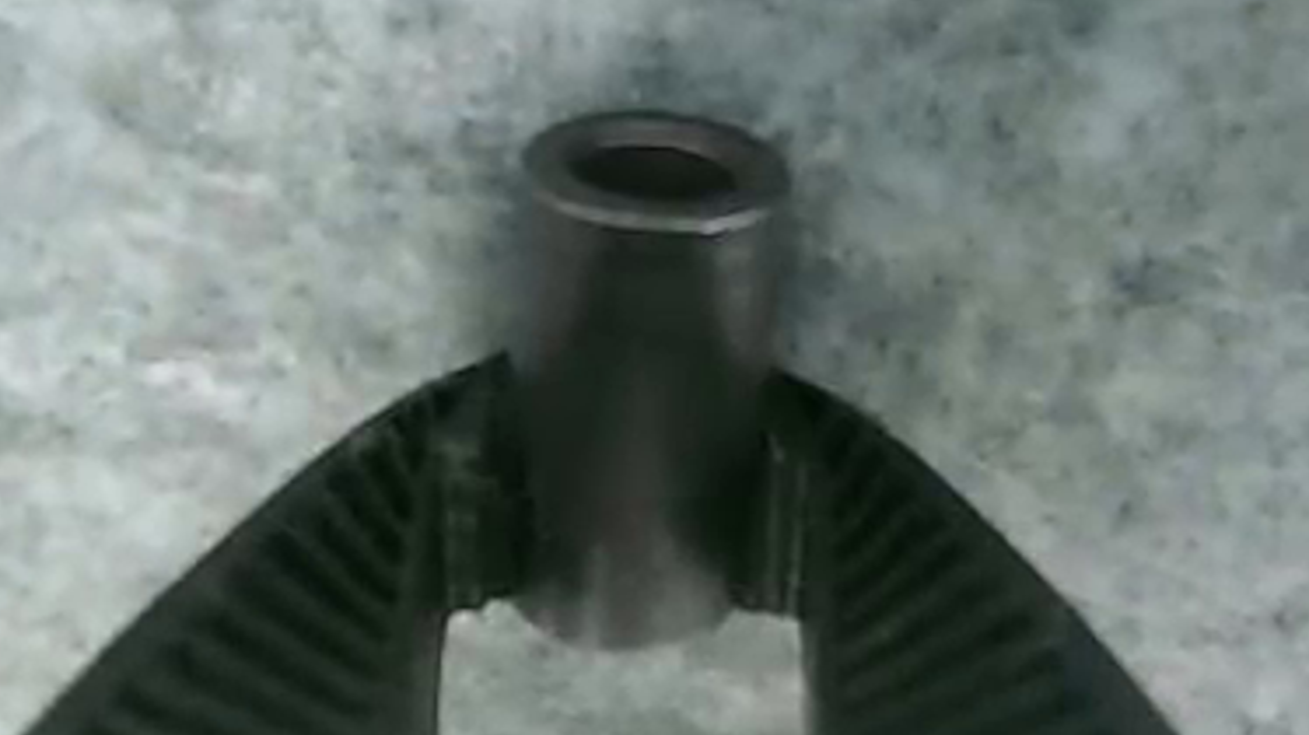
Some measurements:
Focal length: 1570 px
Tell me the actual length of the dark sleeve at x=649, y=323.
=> I'd guess 3.9 cm.
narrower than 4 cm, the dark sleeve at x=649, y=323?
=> Yes.
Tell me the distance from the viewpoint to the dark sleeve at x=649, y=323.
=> 10.1 cm.
